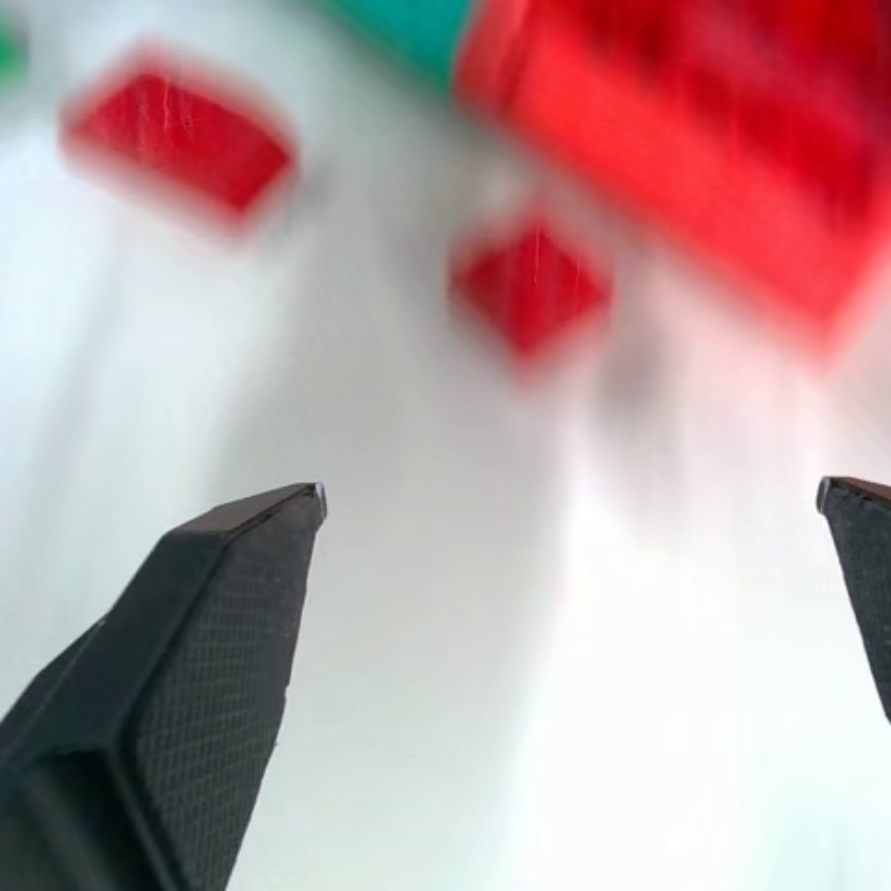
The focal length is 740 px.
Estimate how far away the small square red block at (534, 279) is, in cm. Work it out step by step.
Actual size ≈ 3.0 cm
Edges: (492, 326), (565, 247)
Size in the image = √((565 − 492)² + (326 − 247)²) = 108 px
Distance from the camera = focal length × actual size / size in the image = 740 × 3.0 / 108 = 20.6 cm
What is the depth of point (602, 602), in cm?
17.2
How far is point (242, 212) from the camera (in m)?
0.203
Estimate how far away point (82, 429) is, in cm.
18.8
